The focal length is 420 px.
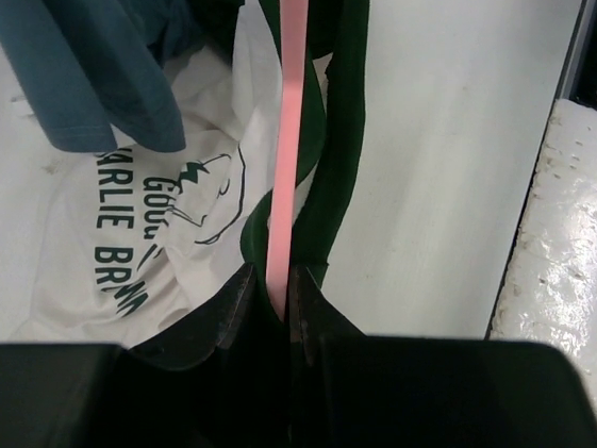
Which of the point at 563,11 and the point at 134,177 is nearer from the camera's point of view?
the point at 134,177

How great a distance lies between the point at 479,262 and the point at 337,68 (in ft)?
0.94

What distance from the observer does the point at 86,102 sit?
9.78 inches

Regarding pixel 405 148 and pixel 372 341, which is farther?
pixel 405 148

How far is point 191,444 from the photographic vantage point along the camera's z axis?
2.37 inches

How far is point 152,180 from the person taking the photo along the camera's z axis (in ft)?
1.18

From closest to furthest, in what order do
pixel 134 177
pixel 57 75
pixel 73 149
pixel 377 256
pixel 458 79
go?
pixel 57 75, pixel 73 149, pixel 134 177, pixel 377 256, pixel 458 79

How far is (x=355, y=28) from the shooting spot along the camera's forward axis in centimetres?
18.6

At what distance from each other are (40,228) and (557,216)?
0.50 meters

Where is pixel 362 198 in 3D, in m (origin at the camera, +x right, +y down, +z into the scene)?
(0.062, -0.025, 0.409)

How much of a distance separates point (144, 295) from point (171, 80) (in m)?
0.22

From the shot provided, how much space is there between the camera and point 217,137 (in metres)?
0.39

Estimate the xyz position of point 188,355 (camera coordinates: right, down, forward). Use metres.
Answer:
(-0.019, 0.023, 0.071)

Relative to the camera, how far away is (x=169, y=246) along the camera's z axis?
35.6 cm

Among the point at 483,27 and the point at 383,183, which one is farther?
the point at 483,27

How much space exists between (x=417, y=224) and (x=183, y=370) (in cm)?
38.4

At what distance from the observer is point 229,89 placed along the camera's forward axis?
42.1 centimetres

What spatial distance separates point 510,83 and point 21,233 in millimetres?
515

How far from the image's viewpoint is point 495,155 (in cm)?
43.0

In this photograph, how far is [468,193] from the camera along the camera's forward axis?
0.42m

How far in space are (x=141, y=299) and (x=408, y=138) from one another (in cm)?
29.7

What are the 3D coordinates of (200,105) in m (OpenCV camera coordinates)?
(-0.098, -0.119, 0.415)

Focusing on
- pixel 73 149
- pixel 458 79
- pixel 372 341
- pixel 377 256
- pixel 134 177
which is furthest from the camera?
pixel 458 79
